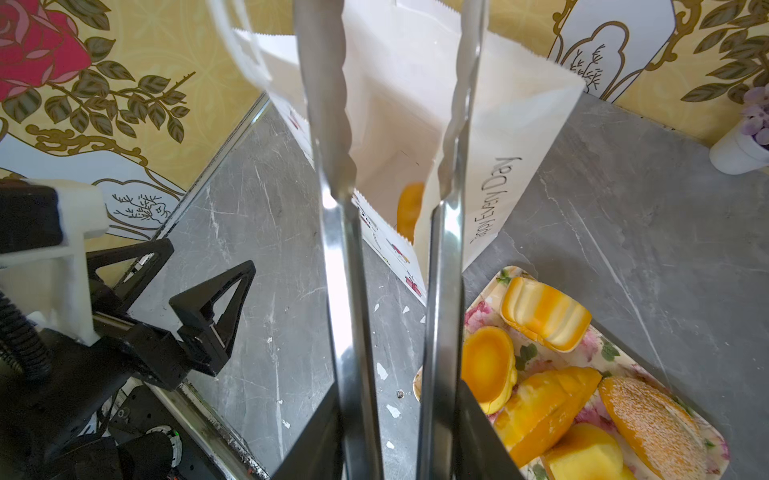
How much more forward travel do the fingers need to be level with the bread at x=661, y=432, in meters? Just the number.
0.102

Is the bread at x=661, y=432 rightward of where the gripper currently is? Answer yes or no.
Yes

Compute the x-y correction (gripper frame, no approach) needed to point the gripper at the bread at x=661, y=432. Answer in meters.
0.268 to the right; 0.194 down

